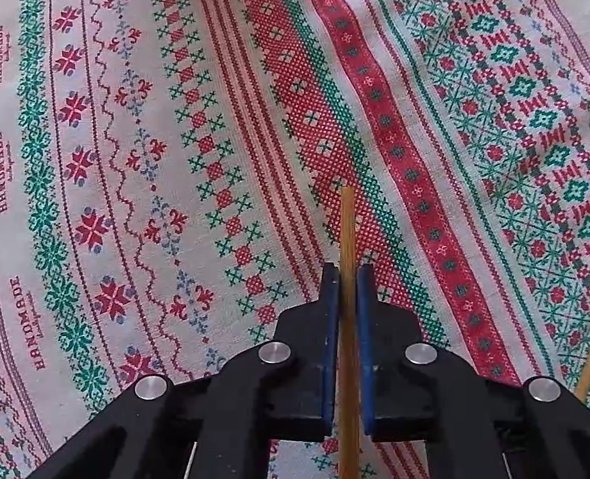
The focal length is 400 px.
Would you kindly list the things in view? A gripper, two thin wooden sticks and a patterned cloth are in view.
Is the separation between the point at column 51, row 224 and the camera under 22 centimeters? yes
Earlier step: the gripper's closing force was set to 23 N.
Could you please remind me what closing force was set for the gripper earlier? 23 N
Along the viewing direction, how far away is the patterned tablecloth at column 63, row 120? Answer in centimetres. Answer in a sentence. The patterned tablecloth at column 63, row 120 has a depth from the camera of 15.1 centimeters.
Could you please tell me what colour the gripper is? Mostly black
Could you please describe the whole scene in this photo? A black gripper with two fingers is closed around a thin wooden stick. Beneath it is a pale cloth decorated with bands of red, green and blue patterns. Part of another thin wooden stick shows at the right edge.
